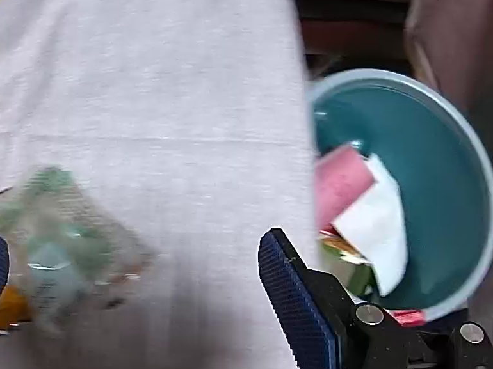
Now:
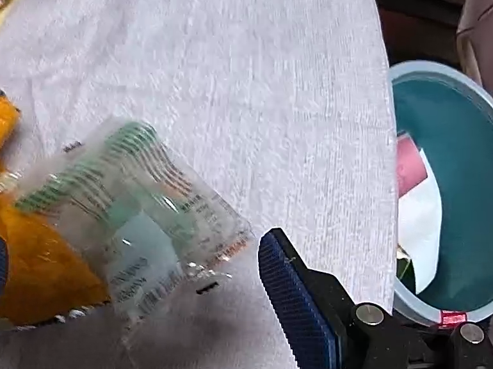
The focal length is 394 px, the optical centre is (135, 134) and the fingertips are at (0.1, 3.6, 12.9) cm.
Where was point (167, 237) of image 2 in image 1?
[72, 262]
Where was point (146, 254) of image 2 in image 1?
[54, 276]
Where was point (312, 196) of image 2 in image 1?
[221, 216]
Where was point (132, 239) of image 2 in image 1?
[43, 264]
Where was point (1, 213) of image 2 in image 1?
out of view
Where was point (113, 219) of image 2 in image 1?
[29, 249]
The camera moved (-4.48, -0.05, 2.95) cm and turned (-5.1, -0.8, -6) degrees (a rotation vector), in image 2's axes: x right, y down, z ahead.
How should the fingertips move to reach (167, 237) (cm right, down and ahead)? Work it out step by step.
Same point in image 1: (72, 262)
Lens distortion: small
With the camera's turn undone = (72, 262) rotated by (5.1, 0.8, 6) degrees = (68, 217)
Shift in x = 68 - 167 = -99 px
Pixels from centre = 68 - 135 = -67 px
Depth = (focal length * move right - pixels from centre * move ahead) / shift = (394 * (-4.48) - (-67) * 2.95) / (-99) = (-1765.12 - (-197.65)) / (-99) = -1567.47 / (-99) = 15.8 cm
Right of the camera = (x - centre x) * depth / focal length = (167 - 135) * 15.8 / 394 = 1.3 cm
Down from the camera = (y - centre y) * depth / focal length = (237 - 134) * 15.8 / 394 = 4.1 cm
From the fingertips = (right, down, depth) - fingertips = (1.3, 4.1, 15.8) - (0.1, 3.6, 12.9) = (1.2, 0.5, 2.9) cm
Between the fingers? no
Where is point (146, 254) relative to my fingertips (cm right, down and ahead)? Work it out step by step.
Same point in image 1: (54, 276)
Lens distortion: large, but it has little effect on this depth
With the camera's turn undone = (54, 276) rotated by (5.1, 0.8, 6) degrees = (50, 229)
Shift in x = 50 - 146 = -96 px
Pixels from centre = 50 - 135 = -85 px
Depth = (focal length * move right - pixels from centre * move ahead) / shift = (394 * (-4.48) - (-85) * 2.95) / (-96) = (-1765.12 - (-250.75)) / (-96) = -1514.37 / (-96) = 15.8 cm
Right of the camera ≈ 0.5 cm
Down from the camera ≈ 5.0 cm
From the fingertips = (right, down, depth) - fingertips = (0.5, 5.0, 15.8) - (0.1, 3.6, 12.9) = (0.4, 1.4, 2.9) cm
Between the fingers? no
